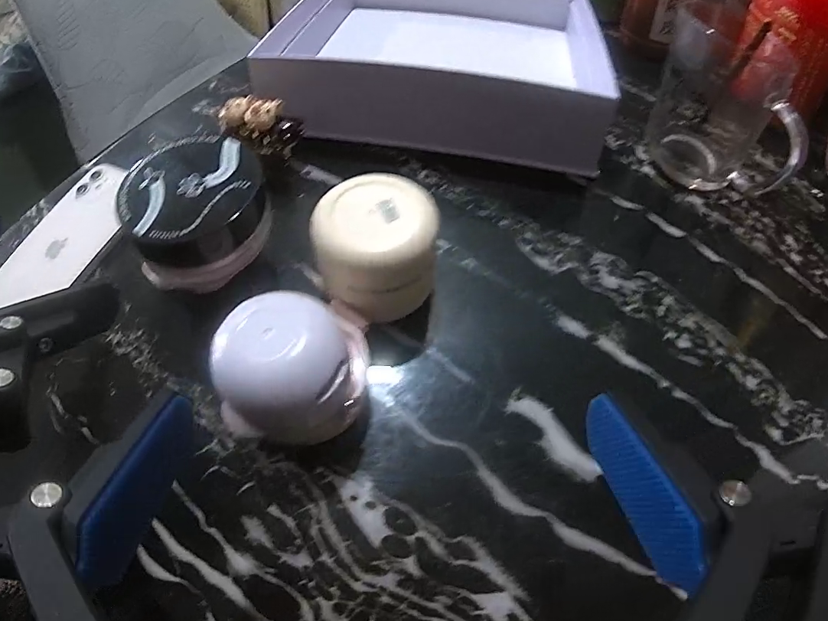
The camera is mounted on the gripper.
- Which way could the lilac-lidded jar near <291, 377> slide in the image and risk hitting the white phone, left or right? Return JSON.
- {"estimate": "left"}
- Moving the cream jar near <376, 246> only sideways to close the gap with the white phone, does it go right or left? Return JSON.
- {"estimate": "left"}
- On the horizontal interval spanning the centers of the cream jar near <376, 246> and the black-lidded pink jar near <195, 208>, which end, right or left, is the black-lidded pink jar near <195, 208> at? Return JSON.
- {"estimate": "left"}
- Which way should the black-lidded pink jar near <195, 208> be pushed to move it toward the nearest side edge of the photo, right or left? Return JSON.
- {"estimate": "left"}
